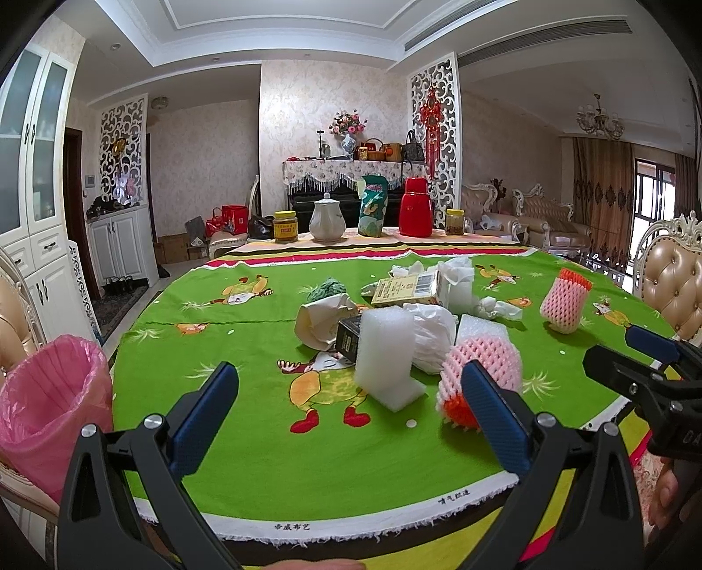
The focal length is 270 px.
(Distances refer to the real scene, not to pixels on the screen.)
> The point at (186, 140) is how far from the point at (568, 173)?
665 cm
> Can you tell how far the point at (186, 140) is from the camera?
302 cm
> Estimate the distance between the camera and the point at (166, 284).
269 cm
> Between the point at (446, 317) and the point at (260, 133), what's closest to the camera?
the point at (446, 317)
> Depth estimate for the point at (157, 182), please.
311 cm
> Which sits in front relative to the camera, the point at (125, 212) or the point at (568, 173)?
the point at (125, 212)
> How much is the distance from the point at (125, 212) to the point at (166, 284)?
103 cm
